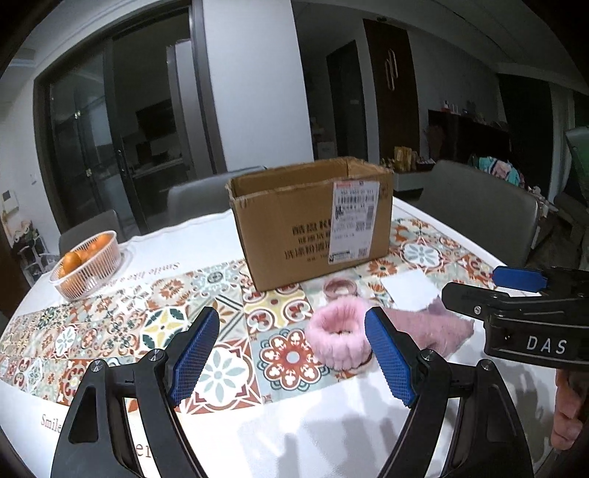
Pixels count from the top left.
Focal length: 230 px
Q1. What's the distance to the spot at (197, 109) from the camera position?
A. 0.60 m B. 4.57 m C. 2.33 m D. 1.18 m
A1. D

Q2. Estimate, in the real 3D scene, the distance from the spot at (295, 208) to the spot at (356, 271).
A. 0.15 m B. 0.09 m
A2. A

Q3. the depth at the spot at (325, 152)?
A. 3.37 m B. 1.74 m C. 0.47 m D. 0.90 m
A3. A

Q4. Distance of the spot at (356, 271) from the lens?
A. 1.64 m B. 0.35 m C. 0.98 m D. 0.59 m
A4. B

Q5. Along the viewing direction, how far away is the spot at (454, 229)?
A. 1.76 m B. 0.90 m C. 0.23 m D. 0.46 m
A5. D

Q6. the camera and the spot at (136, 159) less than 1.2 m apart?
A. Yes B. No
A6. B

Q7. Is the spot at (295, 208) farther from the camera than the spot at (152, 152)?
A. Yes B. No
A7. B

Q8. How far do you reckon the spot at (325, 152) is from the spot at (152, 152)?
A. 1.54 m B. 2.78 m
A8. B

